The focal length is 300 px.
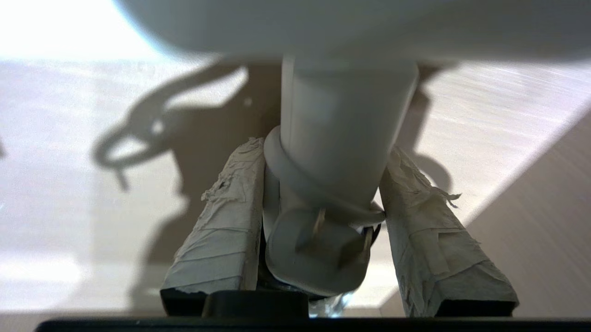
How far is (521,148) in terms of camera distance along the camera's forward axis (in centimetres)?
26.5

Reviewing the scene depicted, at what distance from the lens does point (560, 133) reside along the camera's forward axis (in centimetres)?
24.3

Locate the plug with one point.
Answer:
(313, 249)

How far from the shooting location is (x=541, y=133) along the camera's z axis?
25.3 centimetres

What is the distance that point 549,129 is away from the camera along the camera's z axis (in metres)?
0.249

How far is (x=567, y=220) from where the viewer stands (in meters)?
0.224

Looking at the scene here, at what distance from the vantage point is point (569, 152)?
0.236m

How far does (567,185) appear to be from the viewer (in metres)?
0.233
